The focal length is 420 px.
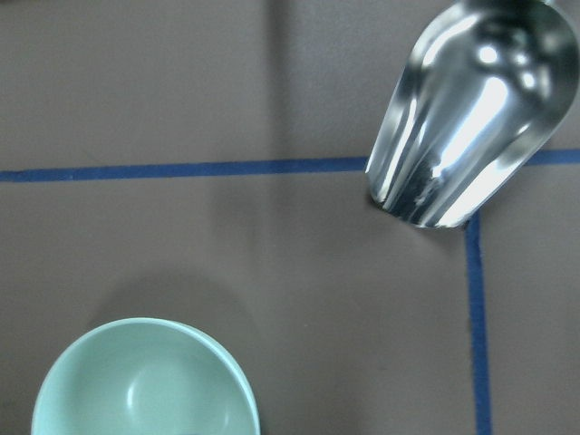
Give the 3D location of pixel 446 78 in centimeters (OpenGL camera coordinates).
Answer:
(9.8, 8.7, -26.5)

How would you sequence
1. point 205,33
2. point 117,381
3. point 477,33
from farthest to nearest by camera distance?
point 205,33 → point 117,381 → point 477,33

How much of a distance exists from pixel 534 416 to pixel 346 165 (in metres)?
0.20

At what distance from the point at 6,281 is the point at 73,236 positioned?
6.4cm

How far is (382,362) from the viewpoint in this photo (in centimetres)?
28.0

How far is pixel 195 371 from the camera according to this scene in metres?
0.29

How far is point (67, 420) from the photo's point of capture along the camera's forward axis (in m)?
0.27

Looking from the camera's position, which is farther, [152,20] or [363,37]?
[152,20]

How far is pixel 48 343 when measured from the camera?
0.31 meters

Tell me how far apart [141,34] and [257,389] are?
275mm

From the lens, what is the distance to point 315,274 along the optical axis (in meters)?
0.29

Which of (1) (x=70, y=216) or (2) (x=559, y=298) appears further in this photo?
(1) (x=70, y=216)

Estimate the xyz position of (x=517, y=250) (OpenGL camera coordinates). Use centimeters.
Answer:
(14.8, -2.3, -27.4)

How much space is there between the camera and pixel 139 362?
0.29 m

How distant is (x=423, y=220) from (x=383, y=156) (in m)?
0.05

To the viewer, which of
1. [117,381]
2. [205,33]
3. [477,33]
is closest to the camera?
[477,33]

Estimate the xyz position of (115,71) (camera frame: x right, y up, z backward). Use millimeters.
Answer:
(-134, 111, -320)

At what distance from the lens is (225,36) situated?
0.31 m

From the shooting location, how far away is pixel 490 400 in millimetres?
269

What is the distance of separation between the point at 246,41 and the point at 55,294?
0.24 m

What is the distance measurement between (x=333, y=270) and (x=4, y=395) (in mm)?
265

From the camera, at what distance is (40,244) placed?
317mm

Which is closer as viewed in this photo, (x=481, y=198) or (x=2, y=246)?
(x=481, y=198)
